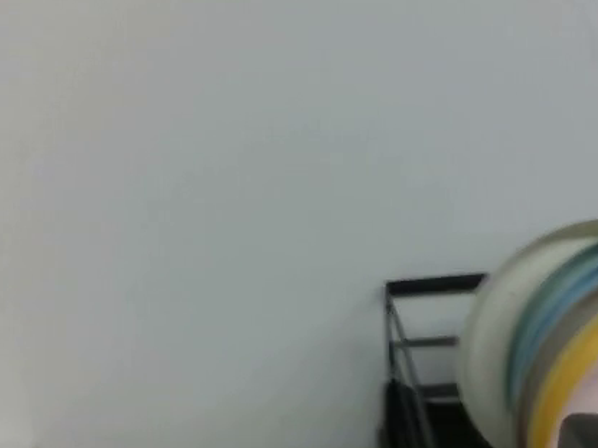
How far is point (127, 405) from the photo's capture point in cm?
64.4

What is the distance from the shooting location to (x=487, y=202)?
1.983 feet

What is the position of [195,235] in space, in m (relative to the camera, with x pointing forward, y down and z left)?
(0.608, 0.008, 0.073)

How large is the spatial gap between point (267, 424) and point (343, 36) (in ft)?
0.945

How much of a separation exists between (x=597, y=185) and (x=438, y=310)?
0.137 meters

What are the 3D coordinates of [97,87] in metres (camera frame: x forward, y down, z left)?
(0.574, -0.090, 0.132)

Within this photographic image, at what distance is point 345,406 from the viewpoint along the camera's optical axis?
0.646 meters

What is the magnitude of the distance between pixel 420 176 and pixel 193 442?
0.262 m

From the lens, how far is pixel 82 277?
0.616m

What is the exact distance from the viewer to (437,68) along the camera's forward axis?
1.906 ft

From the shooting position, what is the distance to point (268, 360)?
637 millimetres

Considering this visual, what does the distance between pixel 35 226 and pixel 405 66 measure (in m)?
0.276

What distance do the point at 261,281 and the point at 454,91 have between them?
7.34 inches

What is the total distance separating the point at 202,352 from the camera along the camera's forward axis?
2.082 feet

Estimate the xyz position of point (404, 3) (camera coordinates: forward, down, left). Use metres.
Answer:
(0.569, -0.142, -0.067)

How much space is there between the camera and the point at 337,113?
1.924ft

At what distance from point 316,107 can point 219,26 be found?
8.2 cm

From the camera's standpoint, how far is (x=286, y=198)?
0.601 metres
